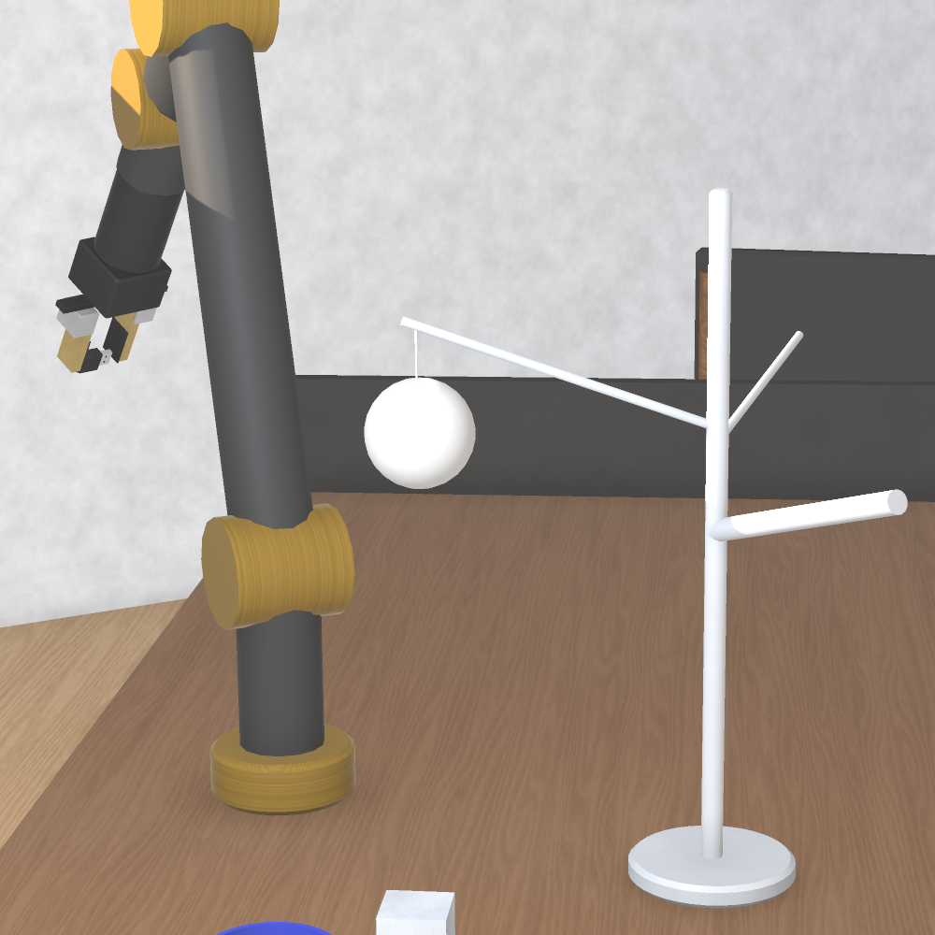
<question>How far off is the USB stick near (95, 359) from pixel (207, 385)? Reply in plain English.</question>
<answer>That's roughly 2.68 m.</answer>
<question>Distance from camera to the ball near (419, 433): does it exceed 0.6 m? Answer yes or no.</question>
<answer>yes</answer>
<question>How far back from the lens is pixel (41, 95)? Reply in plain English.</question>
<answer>It's about 4.38 m away.</answer>
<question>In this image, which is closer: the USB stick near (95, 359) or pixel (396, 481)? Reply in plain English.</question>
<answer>Pixel (396, 481) is nearer.</answer>
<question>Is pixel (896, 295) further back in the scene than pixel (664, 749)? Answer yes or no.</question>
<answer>yes</answer>
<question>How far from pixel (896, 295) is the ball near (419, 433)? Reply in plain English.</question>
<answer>Somewhere around 1.94 m.</answer>
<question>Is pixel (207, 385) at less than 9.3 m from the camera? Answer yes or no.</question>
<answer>yes</answer>
